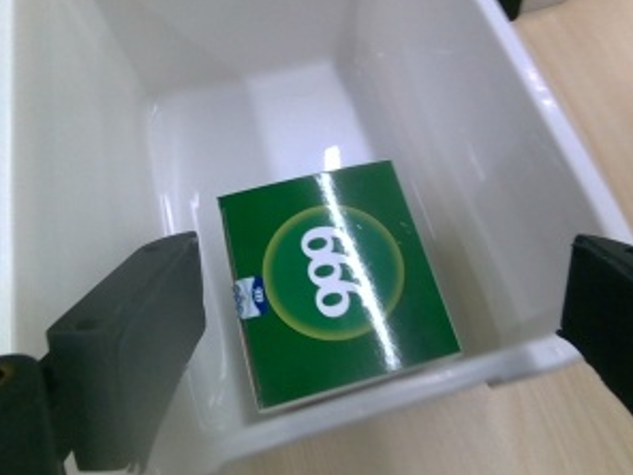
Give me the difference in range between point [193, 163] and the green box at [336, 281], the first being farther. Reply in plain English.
It's 114 mm deeper.
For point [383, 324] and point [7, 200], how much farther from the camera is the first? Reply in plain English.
25 mm behind.
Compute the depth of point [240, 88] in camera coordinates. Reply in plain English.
The camera is 305 mm from point [240, 88].
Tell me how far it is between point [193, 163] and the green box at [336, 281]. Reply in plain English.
154 mm
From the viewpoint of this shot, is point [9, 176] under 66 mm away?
no
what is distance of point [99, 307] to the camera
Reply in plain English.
72 mm from the camera.
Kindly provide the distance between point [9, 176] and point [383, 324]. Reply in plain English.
Roughly 131 mm in a straight line.
